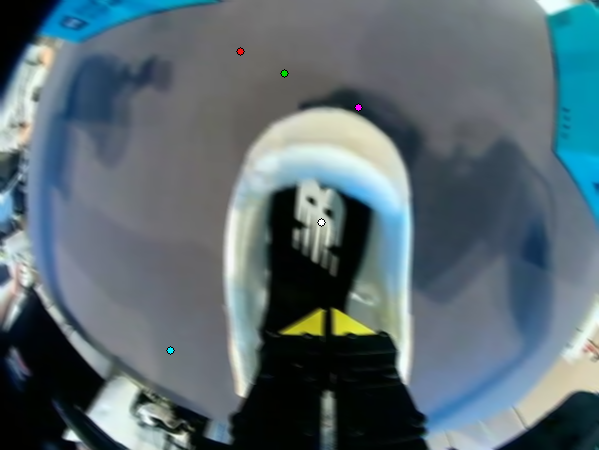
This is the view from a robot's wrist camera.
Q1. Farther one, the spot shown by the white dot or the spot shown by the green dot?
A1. the spot shown by the green dot

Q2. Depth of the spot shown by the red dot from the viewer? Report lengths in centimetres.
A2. 14.2 centimeters

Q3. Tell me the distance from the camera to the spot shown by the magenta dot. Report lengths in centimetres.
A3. 14.8 centimeters

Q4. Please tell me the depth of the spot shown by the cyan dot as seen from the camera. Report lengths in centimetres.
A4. 24.1 centimeters

